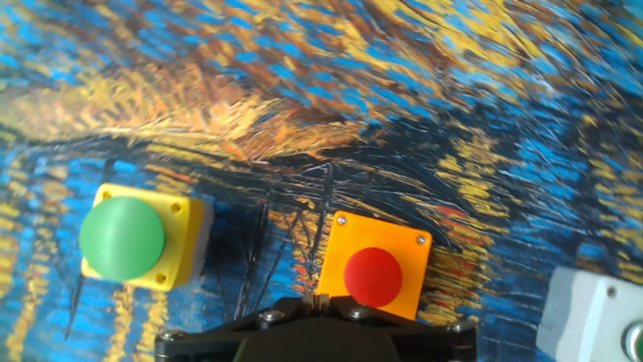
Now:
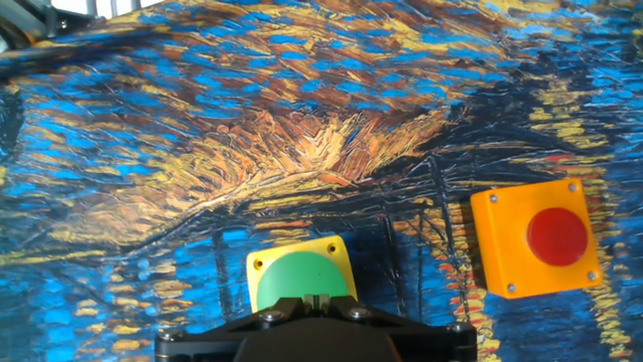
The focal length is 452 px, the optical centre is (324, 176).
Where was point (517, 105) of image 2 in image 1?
[432, 146]
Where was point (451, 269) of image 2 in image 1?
[304, 273]
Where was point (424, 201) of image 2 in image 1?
[306, 202]
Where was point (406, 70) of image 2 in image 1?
[340, 75]
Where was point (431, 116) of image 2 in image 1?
[346, 126]
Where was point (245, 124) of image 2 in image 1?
[173, 70]
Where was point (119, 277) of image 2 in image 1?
[18, 164]
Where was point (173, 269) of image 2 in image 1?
[64, 176]
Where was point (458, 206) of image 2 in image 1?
hidden
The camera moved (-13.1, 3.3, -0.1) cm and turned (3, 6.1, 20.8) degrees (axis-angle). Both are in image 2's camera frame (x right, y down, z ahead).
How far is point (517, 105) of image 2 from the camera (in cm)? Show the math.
Same point in image 1: (432, 146)
Lens distortion: small
Without the rotation = (432, 146) rotated by (-3, -6.1, -20.8) degrees = (370, 142)
Parallax in x = 370 - 517 = -147 px
Pixels from centre = 370 - 324 = 46 px
Depth = (focal length * move right - pixels from centre * move ahead) / parallax = (452 * (-13.1) - 46 * (-0.1)) / (-147) = (-5921.2 - (-4.6)) / (-147) = -5916.6 / (-147) = 40.2 cm
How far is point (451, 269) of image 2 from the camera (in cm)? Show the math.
Same point in image 1: (304, 273)
Lens distortion: small
Without the rotation = (304, 273) rotated by (-3, -6.1, -20.8) degrees = (297, 308)
Parallax in x = 297 - 451 = -154 px
Pixels from centre = 297 - 324 = -27 px
Depth = (focal length * move right - pixels from centre * move ahead) / parallax = (452 * (-13.1) - (-27) * (-0.1)) / (-154) = (-5921.2 - 2.7) / (-154) = -5923.9 / (-154) = 38.5 cm
